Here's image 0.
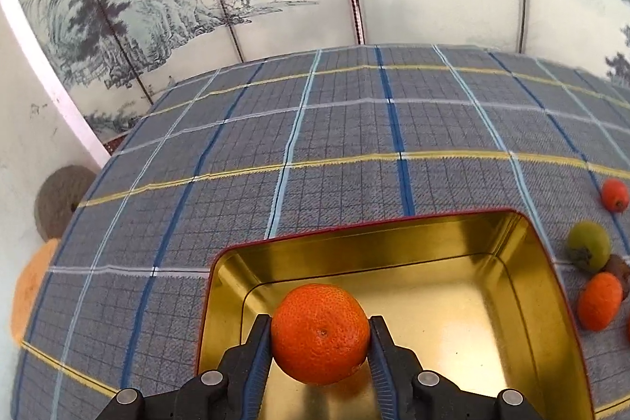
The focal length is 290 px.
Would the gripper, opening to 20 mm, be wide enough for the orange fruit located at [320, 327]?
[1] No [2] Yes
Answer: 1
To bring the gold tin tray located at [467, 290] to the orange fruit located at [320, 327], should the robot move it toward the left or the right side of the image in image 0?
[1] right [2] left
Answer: 2
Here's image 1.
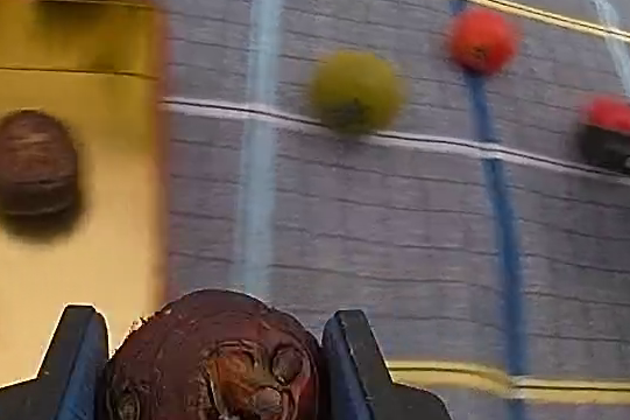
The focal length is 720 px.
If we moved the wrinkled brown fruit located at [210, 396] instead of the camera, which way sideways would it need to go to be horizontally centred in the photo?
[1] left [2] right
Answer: 2
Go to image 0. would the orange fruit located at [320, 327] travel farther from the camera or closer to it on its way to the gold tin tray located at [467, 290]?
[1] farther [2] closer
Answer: 1
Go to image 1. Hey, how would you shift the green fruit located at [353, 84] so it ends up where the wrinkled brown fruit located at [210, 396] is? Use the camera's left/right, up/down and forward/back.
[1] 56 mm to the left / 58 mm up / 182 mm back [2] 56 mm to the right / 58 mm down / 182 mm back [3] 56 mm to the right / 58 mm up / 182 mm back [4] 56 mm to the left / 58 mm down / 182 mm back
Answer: 4
